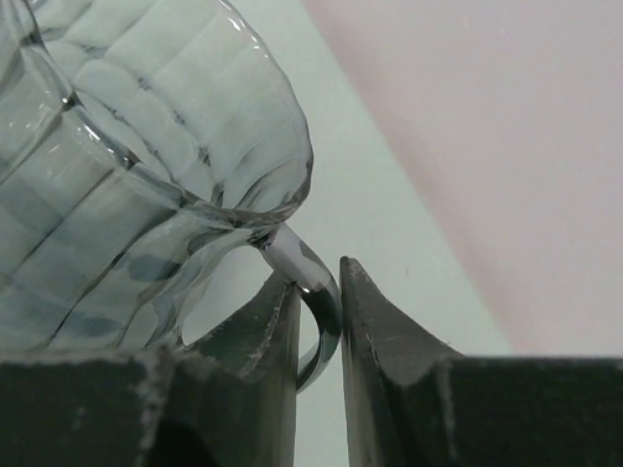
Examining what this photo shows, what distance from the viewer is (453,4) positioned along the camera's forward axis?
284mm

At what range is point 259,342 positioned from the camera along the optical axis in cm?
8.4

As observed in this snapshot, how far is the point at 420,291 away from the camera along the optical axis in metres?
0.309

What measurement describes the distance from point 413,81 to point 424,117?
0.083 ft

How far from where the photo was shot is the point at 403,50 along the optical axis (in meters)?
0.314

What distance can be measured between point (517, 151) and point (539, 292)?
103 millimetres

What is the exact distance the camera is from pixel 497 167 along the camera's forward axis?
314mm

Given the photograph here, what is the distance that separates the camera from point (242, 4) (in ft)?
0.941

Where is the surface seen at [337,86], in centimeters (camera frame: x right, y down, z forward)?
(1.8, -10.0, 32.5)

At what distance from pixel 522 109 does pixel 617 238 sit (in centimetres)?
9.9

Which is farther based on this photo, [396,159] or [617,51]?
[396,159]

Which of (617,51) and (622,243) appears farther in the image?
(622,243)

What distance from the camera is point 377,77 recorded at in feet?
1.088

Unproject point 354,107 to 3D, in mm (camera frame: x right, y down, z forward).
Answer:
(30, -87, 330)

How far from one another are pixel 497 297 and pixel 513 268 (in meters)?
0.028

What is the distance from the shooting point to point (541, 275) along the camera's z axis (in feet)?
1.078

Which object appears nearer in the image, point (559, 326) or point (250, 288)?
point (250, 288)

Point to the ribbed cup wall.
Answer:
(82,161)
